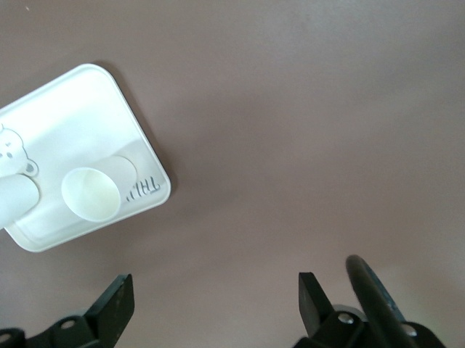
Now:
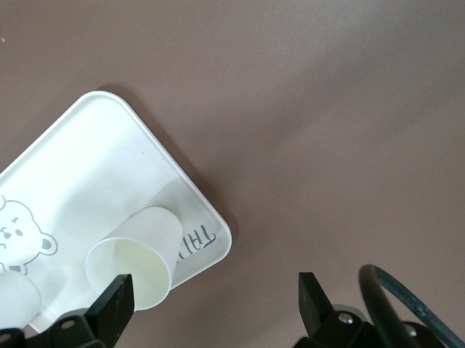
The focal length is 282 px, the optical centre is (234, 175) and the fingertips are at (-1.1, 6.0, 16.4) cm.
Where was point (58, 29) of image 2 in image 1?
[71, 12]
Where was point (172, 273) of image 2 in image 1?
[121, 203]
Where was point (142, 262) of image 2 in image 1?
[103, 189]
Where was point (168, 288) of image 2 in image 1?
[116, 211]
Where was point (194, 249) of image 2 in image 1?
[142, 193]
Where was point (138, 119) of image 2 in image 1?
[119, 91]
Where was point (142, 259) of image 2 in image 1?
[102, 188]
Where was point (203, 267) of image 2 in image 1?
[146, 207]
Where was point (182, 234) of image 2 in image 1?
[135, 180]
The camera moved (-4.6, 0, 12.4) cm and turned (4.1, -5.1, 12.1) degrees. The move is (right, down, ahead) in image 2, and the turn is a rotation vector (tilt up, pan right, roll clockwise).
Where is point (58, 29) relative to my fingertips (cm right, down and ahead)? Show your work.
Same point in image 1: (71, 12)
Lens distortion: small
With the camera's turn undone = (71, 12) rotated by (-4.1, 5.1, -12.1) degrees = (82, 77)
Shift in y = 77 - 29 = 48 px
Pixels from centre = 77 - 175 = -98 px
Depth = (focal length * move down - pixels from centre * move ahead) / shift = (282 * 0 - (-98) * 12.4) / 48 = (0 - (-1215.2)) / 48 = 1215.2 / 48 = 25.3 cm
Right of the camera ≈ -15.9 cm
Down from the camera ≈ -13.2 cm
Offset = (right, down, depth) - fingertips = (-15.9, -13.2, 25.3) - (-1.1, 6.0, 16.4) = (-14.8, -19.2, 8.9) cm
If I closed now, would that point be between the fingertips? no
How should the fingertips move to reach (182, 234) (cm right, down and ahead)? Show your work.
Same point in image 1: (135, 180)
Lens distortion: small
With the camera's turn undone = (135, 180) rotated by (-4.1, 5.1, -12.1) degrees = (167, 217)
Shift in y = 217 - 234 = -17 px
Pixels from centre = 217 - 175 = 42 px
Depth = (focal length * move down - pixels from centre * move ahead) / shift = (282 * 0 - 42 * 12.4) / (-17) = (0 - 520.8) / (-17) = -520.8 / (-17) = 30.6 cm
Right of the camera = (x - centre x) * depth / focal length = (182 - 234) * 30.6 / 282 = -5.6 cm
Down from the camera = (y - centre y) * depth / focal length = (234 - 175) * 30.6 / 282 = 6.4 cm
Offset = (right, down, depth) - fingertips = (-5.6, 6.4, 30.6) - (-1.1, 6.0, 16.4) = (-4.5, 0.4, 14.2) cm
If I closed now, would that point be between the fingertips? no
